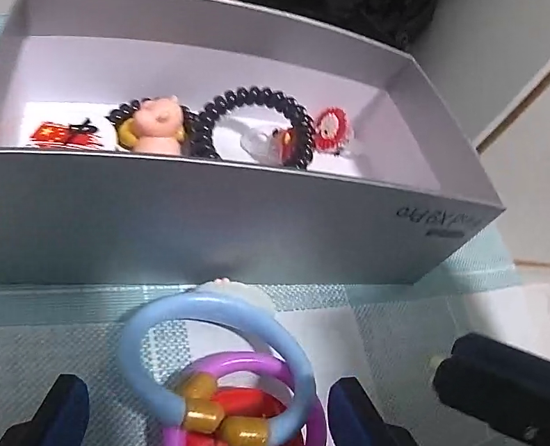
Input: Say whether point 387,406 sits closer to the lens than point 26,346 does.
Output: no
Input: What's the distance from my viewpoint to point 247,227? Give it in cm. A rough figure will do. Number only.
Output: 13
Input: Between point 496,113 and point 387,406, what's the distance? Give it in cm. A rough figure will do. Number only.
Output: 37
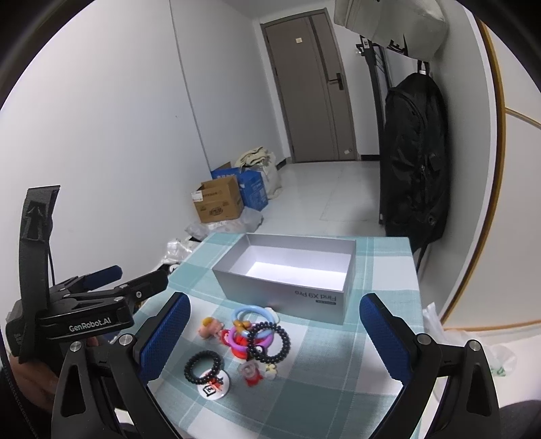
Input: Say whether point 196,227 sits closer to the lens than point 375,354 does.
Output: no
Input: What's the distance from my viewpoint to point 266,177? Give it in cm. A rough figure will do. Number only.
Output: 161
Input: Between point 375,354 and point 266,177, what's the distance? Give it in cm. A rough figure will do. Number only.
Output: 156
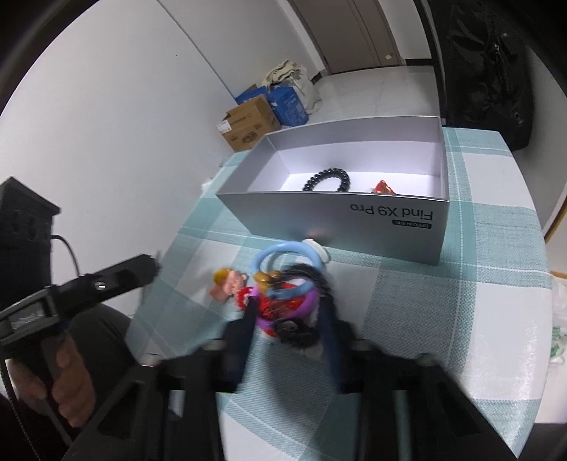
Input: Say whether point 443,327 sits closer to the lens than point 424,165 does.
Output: yes
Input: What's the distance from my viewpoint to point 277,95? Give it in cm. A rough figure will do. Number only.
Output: 107
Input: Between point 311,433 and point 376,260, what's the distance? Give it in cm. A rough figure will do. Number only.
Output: 13
